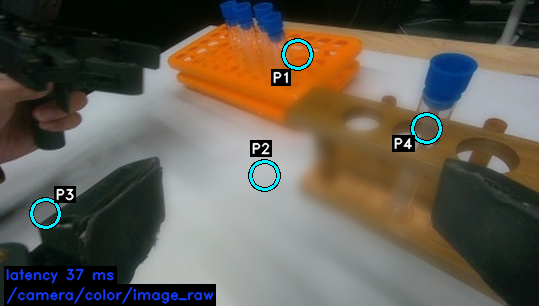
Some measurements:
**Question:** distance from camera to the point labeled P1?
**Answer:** It's roughly 312 millimetres from the lens.

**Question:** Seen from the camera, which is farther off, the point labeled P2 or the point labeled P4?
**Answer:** The point labeled P2, I'd say.

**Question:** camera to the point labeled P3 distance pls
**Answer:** That's 291 millimetres.

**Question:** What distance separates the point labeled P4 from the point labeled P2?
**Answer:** 157 millimetres or so.

